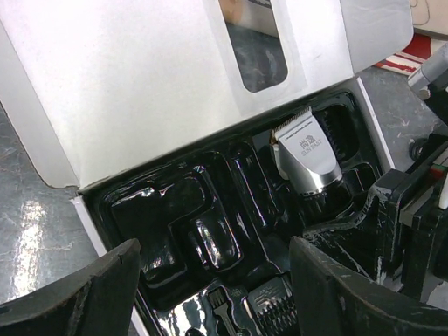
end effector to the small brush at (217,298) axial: 3.2 centimeters
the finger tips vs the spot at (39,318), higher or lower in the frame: higher
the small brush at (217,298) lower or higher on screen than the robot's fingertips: lower
